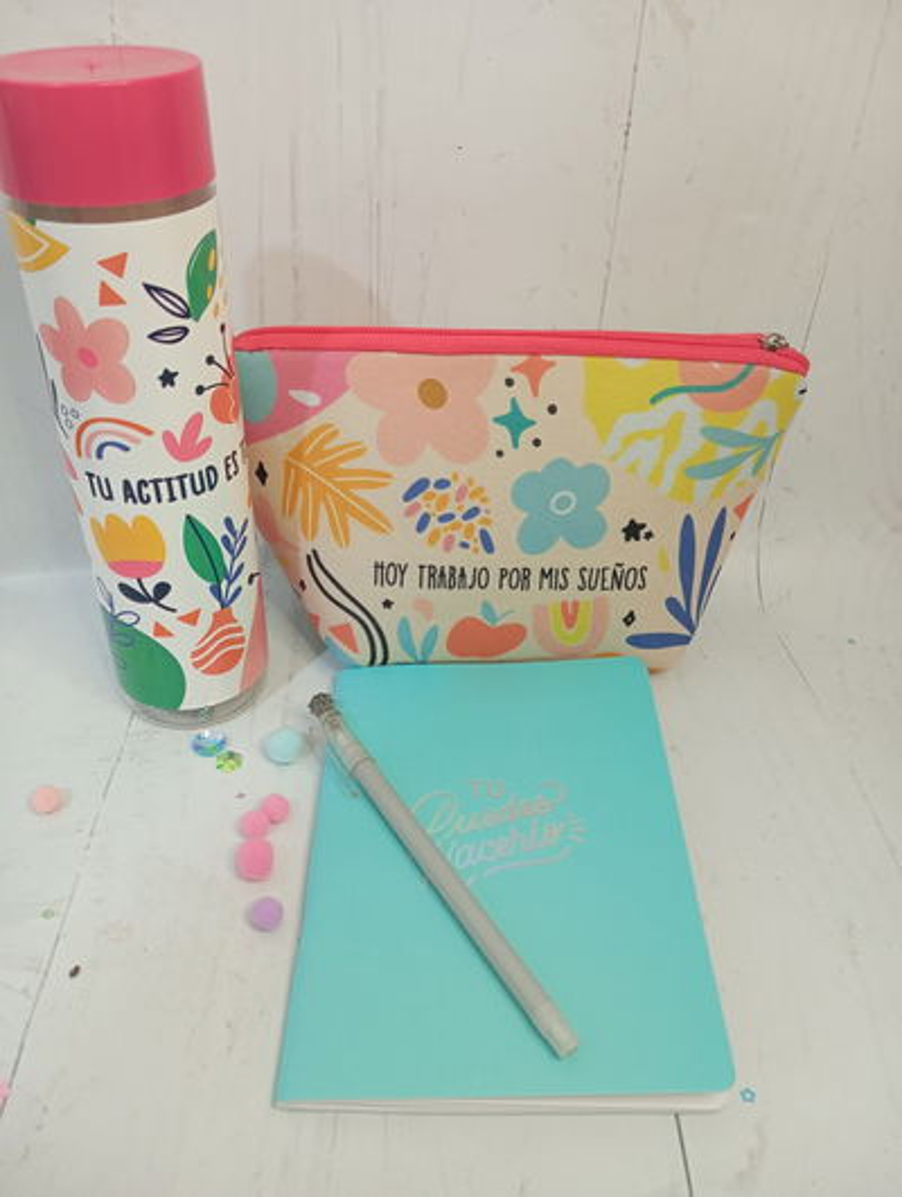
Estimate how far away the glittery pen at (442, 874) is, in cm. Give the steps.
Edges: (313, 698), (572, 1054)
True size parallel to the image plane ≈ 14.2 cm
Apparent size = √((572 − 313)² + (1054 − 698)²) = 440 px
Focal length ≈ 970 px
Distance = focal length × true size ÷ apparent size = 970 × 14.2 ÷ 440 = 31.3 cm
